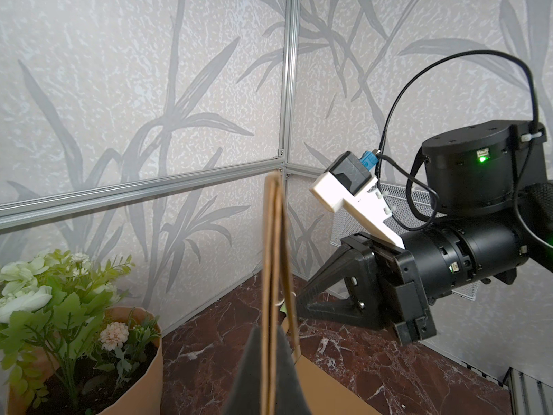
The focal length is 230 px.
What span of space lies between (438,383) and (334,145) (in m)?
0.637

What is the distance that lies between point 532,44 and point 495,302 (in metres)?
0.534

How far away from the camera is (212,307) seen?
71.6cm

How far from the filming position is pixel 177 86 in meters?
0.530

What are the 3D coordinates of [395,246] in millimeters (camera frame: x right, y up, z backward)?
(100, -30, -200)

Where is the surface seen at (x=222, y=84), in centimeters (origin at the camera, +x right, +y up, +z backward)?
(-14.7, 31.0, -62.0)

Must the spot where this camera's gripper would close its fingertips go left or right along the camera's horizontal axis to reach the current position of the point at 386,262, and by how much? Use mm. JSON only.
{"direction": "right", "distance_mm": 96}

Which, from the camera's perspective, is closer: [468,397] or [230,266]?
[468,397]

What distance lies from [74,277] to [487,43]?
2.892 feet

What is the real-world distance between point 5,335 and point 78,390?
15.5 centimetres

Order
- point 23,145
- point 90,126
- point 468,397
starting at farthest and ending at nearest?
1. point 468,397
2. point 90,126
3. point 23,145

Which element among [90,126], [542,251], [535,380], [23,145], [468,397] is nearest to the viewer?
[542,251]

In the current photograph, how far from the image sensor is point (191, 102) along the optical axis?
0.566 meters

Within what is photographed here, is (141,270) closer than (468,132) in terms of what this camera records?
No

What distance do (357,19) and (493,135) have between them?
25.07 inches

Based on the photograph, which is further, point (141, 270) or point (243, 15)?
point (243, 15)

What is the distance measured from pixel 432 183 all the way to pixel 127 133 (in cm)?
53.5

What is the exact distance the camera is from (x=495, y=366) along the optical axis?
62.7 cm

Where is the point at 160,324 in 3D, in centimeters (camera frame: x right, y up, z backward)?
(-32.5, -30.7, -63.9)

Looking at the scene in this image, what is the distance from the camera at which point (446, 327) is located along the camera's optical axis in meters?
0.678

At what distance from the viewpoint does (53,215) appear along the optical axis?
382 millimetres

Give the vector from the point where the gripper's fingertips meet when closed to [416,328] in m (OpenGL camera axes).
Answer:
(0.110, -0.036, -0.087)

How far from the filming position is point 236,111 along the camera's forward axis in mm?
678

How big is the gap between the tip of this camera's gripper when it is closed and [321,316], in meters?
0.142

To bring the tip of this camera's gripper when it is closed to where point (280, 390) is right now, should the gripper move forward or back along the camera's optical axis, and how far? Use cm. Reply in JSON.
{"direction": "back", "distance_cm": 3.2}

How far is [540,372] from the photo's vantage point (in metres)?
0.575

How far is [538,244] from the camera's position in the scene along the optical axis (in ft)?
0.655
